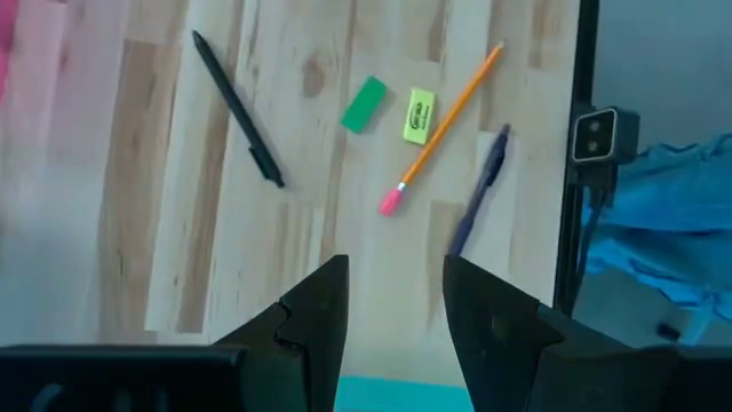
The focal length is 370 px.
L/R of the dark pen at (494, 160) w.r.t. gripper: right
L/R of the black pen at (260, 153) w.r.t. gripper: left
